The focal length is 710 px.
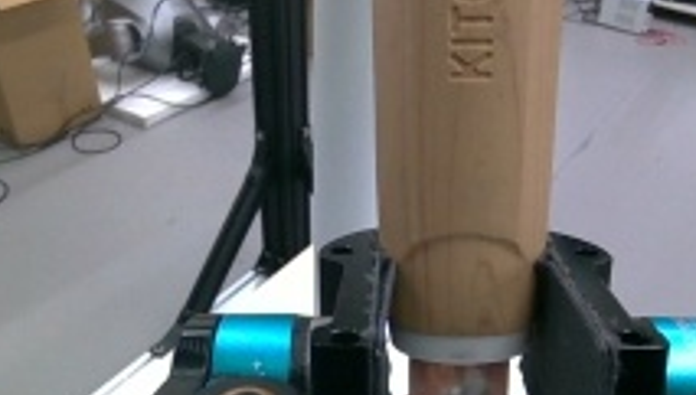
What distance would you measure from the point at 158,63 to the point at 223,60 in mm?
225

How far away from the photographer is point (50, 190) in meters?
1.823

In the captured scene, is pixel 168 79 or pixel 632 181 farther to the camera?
pixel 168 79

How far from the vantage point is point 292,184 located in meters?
1.380

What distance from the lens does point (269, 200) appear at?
140.3cm

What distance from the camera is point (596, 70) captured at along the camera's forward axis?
8.524 ft

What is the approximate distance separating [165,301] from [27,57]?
0.837 meters

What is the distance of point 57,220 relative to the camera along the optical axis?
5.629ft

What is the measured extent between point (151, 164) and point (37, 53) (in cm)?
40.2

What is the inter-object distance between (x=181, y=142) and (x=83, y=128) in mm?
297

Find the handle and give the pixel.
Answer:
(465,79)

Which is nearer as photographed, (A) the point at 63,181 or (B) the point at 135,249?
(B) the point at 135,249

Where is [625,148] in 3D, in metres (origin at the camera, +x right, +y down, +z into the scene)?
(0.837, -0.147, 2.106)

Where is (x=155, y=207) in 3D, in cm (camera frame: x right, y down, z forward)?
(-46.9, 2.7, 177.1)

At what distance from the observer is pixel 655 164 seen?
2.022m

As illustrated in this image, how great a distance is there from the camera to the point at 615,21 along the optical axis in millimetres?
3004

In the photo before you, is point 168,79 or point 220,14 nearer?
point 168,79

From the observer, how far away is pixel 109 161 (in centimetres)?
194.2
